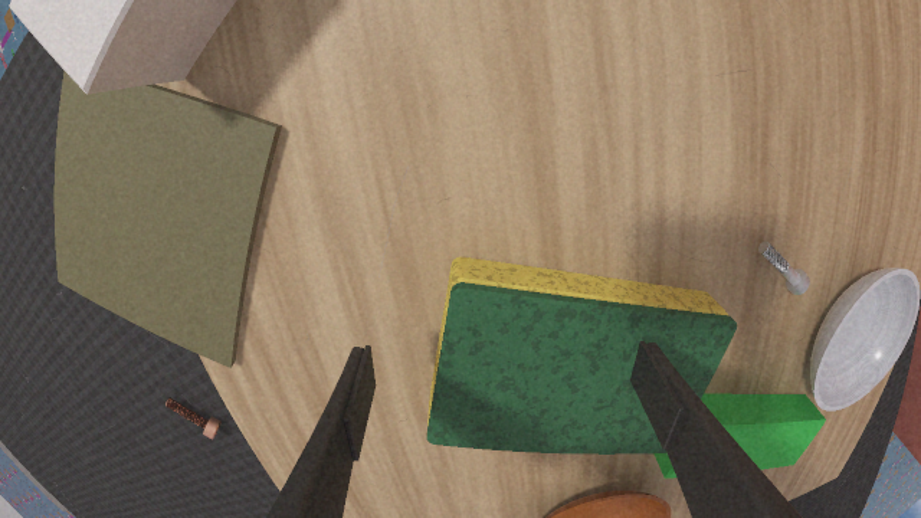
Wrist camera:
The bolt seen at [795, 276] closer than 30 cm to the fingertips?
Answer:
yes
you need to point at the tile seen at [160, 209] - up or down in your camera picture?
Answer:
up
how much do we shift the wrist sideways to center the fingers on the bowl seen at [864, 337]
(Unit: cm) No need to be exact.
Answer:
22 cm to the right
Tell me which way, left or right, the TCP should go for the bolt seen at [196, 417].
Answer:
left
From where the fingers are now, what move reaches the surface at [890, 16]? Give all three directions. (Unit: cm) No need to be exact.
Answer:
19 cm to the right, 14 cm up and 4 cm forward
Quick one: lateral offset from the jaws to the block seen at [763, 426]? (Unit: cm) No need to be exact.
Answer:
13 cm to the right
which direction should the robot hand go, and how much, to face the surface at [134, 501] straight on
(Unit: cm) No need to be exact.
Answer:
28 cm to the left and 19 cm down
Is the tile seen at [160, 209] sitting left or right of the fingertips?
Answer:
left
